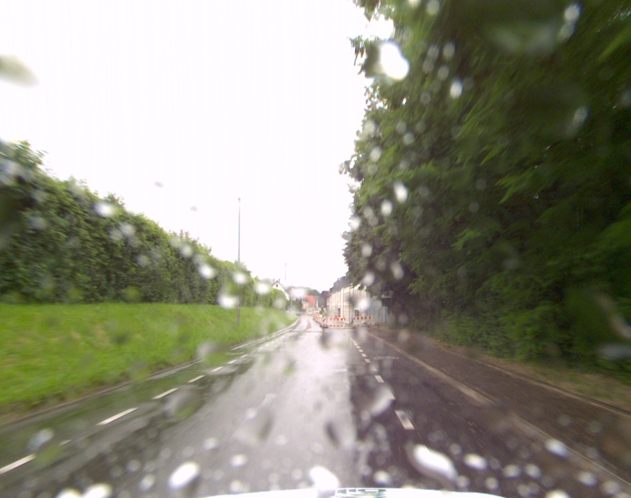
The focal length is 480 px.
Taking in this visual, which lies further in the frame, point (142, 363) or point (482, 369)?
point (142, 363)

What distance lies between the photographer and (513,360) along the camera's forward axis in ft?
37.6

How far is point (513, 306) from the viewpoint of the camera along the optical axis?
35.9 ft

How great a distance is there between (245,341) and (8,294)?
13.4 metres

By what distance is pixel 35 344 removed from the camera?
31.8 ft

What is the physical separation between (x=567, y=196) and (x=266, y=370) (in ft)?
26.4

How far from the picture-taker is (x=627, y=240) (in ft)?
19.7

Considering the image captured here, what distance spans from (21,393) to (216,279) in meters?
29.4

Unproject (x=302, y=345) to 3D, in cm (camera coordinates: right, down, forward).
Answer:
(-53, 433, 2102)

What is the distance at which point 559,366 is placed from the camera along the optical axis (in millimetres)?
9905

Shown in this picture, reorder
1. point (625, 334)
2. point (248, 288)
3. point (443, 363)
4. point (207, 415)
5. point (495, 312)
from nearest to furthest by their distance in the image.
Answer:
point (207, 415) → point (625, 334) → point (443, 363) → point (495, 312) → point (248, 288)

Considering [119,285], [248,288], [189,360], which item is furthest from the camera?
[248,288]

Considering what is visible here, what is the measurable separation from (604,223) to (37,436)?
10.2 metres

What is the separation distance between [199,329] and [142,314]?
3.88 meters

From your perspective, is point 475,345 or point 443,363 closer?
point 443,363

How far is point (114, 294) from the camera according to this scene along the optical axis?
18529 millimetres

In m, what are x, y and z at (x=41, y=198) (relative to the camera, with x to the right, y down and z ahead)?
(-7.39, -1.26, 13.71)

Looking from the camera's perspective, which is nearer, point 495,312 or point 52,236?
point 495,312

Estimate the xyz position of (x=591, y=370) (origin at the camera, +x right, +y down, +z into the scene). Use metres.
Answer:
(5.39, 2.34, 8.85)

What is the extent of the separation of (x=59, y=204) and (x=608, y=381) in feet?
49.5

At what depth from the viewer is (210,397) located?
8.33 m

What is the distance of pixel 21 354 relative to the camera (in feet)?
29.9

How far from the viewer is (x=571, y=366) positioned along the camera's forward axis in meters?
9.65
